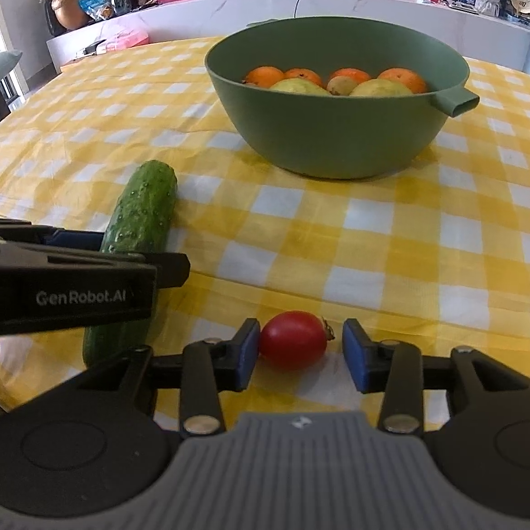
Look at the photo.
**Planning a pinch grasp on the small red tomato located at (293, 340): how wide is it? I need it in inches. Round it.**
1 in

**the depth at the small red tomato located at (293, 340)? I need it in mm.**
127 mm

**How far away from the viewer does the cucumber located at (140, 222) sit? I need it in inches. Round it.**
7 in

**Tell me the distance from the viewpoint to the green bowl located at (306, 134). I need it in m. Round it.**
0.19 m

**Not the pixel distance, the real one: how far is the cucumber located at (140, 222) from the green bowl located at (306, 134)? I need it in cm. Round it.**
11 cm

